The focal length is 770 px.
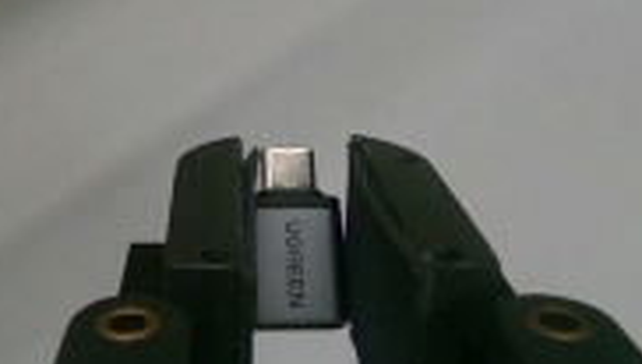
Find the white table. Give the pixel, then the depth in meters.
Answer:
[612,1], 0.283 meters

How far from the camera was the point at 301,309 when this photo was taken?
0.294 feet

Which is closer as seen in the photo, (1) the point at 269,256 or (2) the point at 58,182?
(1) the point at 269,256

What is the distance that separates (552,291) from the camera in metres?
0.223

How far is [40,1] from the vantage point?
0.245 m

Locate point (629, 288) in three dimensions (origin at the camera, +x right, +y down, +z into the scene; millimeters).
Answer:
(85, 29, 227)

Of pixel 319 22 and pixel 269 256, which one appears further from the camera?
pixel 319 22

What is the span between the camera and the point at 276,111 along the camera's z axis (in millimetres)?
238

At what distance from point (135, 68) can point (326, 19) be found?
0.220ft

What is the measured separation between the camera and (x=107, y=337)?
0.222 feet

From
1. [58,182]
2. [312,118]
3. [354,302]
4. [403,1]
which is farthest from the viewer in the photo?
[403,1]

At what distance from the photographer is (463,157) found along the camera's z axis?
0.790 feet

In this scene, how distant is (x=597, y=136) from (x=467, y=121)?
0.041 meters

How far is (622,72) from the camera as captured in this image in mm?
267

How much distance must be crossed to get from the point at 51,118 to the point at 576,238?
6.25 inches

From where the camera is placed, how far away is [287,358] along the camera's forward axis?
20.0 cm

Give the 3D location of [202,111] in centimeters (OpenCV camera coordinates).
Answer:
(-3.7, -2.2, 23.4)

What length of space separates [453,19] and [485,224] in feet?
0.256
